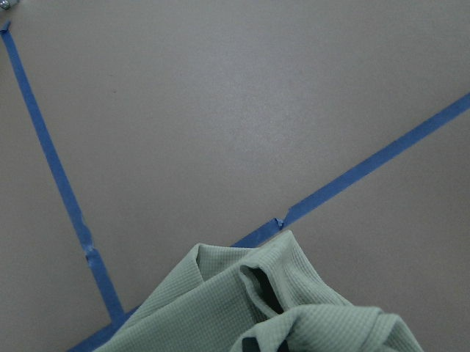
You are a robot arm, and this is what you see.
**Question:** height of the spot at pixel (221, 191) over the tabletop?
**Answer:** 0.0 centimetres

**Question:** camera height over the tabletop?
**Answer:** 23.0 centimetres

